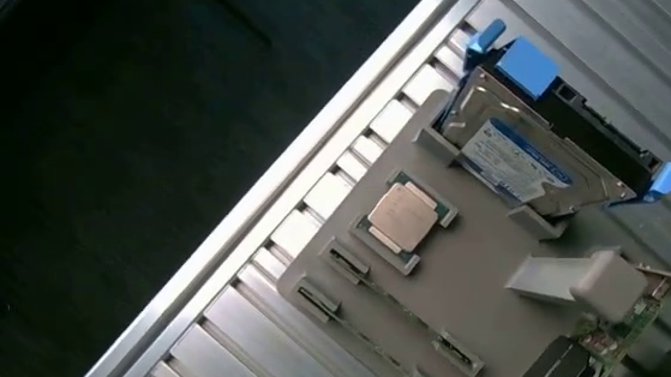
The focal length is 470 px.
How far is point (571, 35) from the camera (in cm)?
39.3
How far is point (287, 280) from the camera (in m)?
0.369
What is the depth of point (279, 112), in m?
1.220
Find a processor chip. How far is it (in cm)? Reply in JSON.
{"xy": [402, 216], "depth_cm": 35.6}
